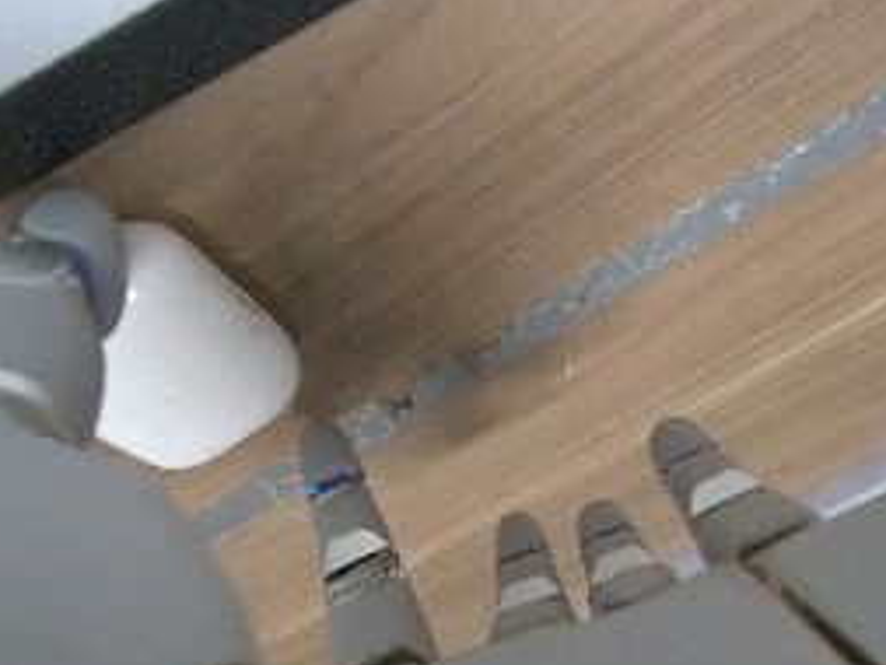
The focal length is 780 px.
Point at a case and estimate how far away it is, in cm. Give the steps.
Pixel: (194, 351)
Endpoints: (181, 467), (219, 268)
Span in pixels = √((219 − 181)² + (467 − 268)²) = 203 px
Actual span ≈ 4.4 cm
Distance = focal length × actual span ÷ span in pixels = 780 × 4.4 ÷ 203 = 16.9 cm
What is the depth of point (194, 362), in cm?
15.8
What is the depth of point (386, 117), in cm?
14.9
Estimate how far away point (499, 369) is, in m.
0.227
